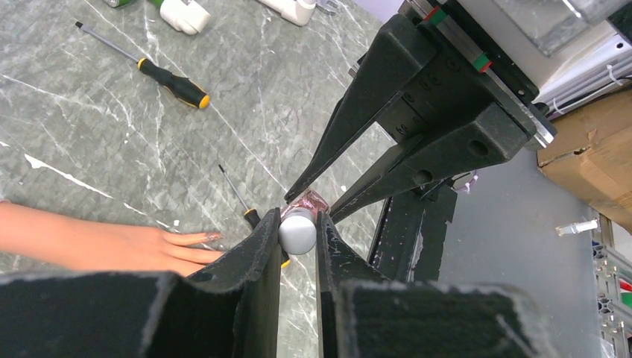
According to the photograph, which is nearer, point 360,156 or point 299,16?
point 360,156

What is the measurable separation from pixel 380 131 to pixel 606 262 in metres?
0.598

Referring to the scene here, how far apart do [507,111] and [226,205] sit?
362 millimetres

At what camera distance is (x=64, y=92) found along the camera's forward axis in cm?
39.4

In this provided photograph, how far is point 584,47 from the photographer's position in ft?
0.331

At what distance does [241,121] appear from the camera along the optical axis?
47.6 centimetres

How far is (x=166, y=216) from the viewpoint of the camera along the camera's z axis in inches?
15.25

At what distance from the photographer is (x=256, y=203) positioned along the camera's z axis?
438 mm

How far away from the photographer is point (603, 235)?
744mm

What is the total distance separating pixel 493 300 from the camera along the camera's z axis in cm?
3.4

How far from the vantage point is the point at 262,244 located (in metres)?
0.100

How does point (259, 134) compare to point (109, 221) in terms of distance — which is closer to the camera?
point (109, 221)

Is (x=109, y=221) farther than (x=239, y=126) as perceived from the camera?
No

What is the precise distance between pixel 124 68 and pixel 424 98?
0.437m

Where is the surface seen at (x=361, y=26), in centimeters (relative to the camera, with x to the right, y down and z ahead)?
(9.8, -32.5, 67.4)

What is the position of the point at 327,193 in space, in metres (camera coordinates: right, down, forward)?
(0.019, 0.019, 0.488)

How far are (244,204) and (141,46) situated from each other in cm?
27.5

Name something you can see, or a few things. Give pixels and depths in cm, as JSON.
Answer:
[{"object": "nails", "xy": [214, 236], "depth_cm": 38.5}]
